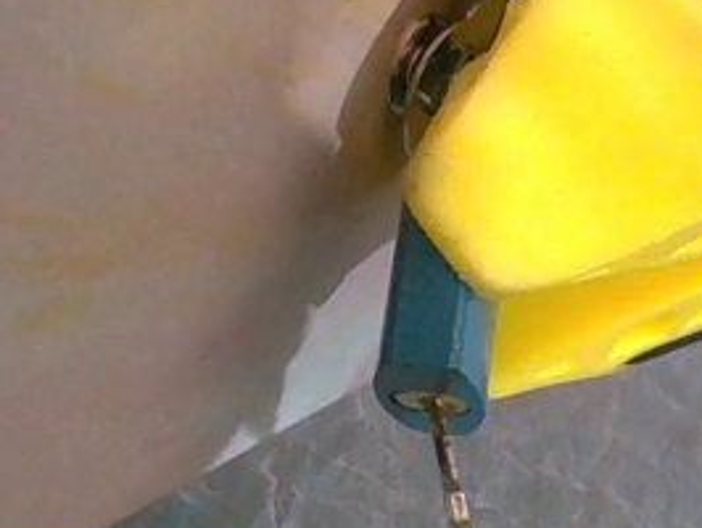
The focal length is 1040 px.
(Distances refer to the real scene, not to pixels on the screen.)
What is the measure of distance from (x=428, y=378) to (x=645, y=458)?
29.3 cm

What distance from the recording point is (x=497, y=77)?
0.315 feet

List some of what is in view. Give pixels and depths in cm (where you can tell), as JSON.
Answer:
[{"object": "key", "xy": [452, 479]}, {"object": "padlock", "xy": [434, 355], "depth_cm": 9.6}]

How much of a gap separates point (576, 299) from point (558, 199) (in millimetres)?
23

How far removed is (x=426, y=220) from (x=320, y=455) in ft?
0.637

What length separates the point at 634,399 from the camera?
391 mm

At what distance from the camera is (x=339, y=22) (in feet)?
0.307

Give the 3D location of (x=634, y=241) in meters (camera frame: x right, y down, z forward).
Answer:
(0.026, -0.002, 0.094)

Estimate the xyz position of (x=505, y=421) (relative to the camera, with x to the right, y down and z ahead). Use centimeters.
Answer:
(5.1, 5.1, 33.7)

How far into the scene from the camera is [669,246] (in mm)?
97

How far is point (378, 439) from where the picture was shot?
29.9 centimetres

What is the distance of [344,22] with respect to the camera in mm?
95

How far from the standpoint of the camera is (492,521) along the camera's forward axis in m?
0.301

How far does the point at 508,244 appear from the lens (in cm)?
9.5
